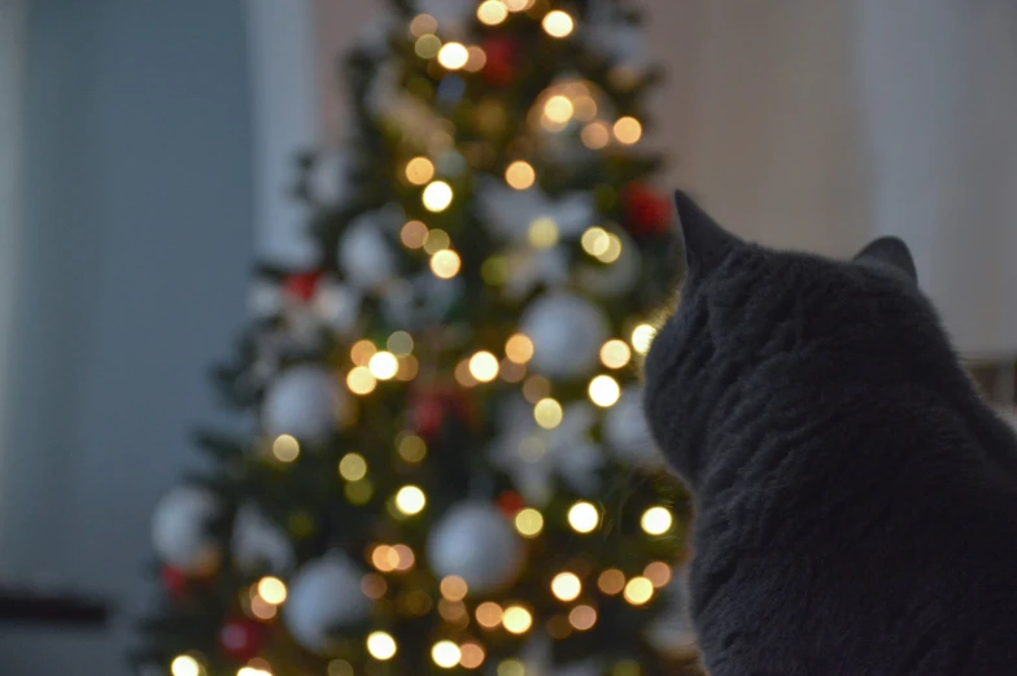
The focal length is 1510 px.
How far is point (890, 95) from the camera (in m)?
1.531
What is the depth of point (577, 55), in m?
1.354
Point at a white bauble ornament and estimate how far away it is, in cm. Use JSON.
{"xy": [324, 601], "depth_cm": 116.4}
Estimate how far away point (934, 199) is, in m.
1.457
